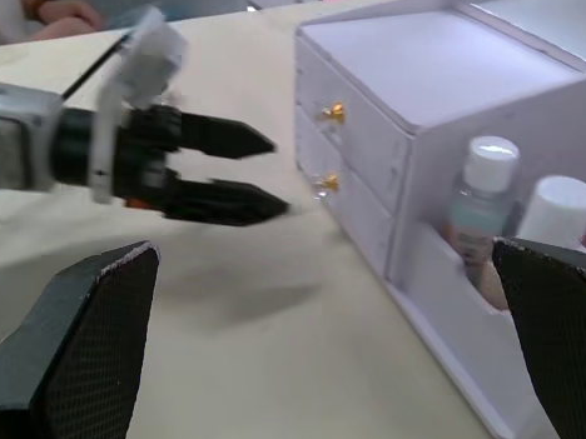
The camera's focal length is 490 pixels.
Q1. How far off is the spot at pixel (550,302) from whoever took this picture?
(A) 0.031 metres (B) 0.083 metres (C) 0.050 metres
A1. (B) 0.083 metres

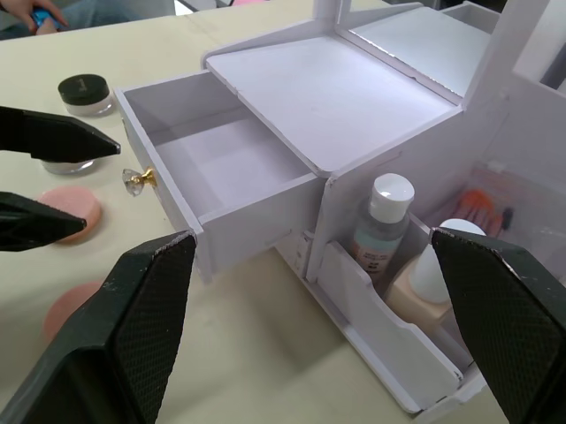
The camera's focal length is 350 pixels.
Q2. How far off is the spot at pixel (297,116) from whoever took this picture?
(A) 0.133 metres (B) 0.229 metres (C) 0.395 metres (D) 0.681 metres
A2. (B) 0.229 metres

